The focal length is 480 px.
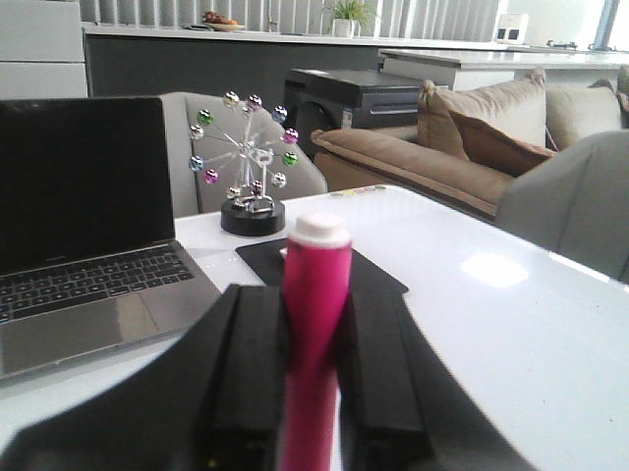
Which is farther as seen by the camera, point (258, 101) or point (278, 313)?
point (258, 101)

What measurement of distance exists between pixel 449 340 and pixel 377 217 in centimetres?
34.6

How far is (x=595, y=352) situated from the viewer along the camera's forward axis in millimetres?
534

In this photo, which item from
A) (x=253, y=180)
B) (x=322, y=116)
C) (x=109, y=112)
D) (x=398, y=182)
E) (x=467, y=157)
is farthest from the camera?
(x=322, y=116)

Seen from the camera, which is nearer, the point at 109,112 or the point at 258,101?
the point at 109,112

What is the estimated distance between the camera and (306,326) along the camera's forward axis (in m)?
0.108

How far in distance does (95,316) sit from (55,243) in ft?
0.507

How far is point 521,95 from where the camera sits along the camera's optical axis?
2093 millimetres

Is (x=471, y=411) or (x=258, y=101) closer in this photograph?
(x=471, y=411)

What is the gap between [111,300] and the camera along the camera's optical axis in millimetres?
548

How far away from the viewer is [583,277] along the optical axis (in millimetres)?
696

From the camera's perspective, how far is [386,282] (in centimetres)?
64.1

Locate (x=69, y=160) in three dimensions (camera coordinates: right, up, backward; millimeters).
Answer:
(-306, 67, -605)

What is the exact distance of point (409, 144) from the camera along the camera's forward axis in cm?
159.8

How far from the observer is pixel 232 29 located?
10.922 ft

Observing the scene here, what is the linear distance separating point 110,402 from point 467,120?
161.1 centimetres

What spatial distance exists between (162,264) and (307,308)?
562mm

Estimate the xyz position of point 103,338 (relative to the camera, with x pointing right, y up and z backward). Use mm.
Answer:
(-213, -125, -488)

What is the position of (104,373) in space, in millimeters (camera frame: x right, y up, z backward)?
(-197, -150, -455)

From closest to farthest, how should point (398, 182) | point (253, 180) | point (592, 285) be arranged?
1. point (592, 285)
2. point (253, 180)
3. point (398, 182)

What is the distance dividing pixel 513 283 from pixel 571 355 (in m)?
0.153

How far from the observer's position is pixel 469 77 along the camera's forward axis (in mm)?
2050

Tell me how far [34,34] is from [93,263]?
2.607 meters
